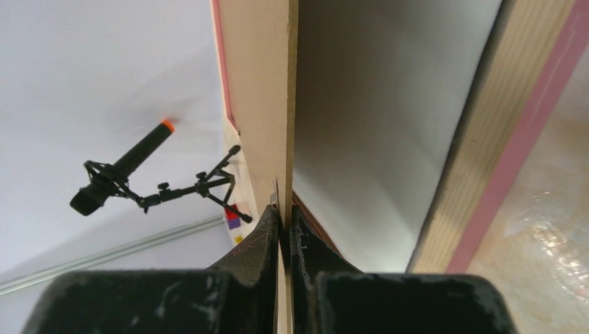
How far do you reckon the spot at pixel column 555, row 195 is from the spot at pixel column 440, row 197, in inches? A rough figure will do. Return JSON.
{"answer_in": 2}
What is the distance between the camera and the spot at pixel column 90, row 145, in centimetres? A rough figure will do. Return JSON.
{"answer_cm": 63}
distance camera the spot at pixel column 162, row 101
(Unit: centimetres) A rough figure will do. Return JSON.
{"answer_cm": 61}
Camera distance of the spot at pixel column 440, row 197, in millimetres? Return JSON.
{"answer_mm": 161}
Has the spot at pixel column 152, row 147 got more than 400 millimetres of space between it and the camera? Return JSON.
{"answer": true}
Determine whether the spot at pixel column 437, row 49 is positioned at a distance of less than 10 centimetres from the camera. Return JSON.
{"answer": false}
